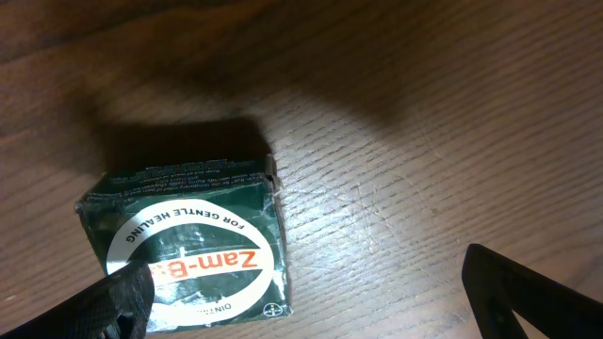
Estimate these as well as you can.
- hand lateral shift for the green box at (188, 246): Left: 3.7 cm.
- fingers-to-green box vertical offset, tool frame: Up: 0.4 cm.
